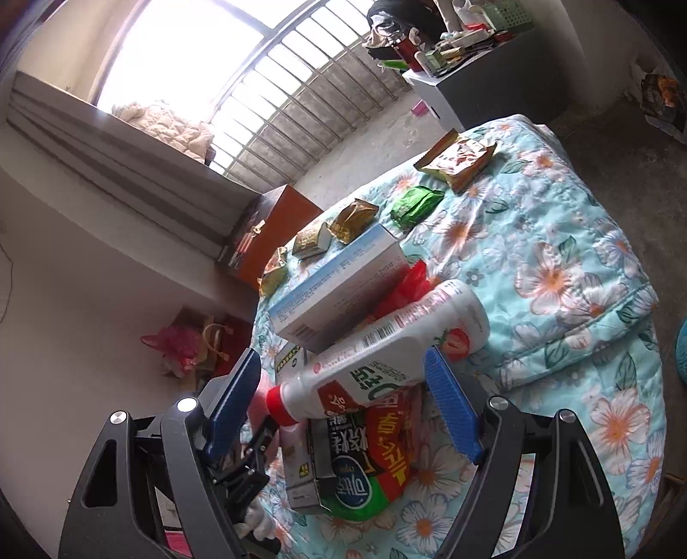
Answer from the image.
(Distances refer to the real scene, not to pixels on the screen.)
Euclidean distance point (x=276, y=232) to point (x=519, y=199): 0.931 metres.
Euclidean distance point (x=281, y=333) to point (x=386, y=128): 1.828 metres.
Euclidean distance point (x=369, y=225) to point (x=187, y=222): 1.285 metres.
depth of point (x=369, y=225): 0.406 metres.
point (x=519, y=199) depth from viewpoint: 0.225 metres.
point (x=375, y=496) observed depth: 0.176 metres.
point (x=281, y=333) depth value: 0.224 metres.
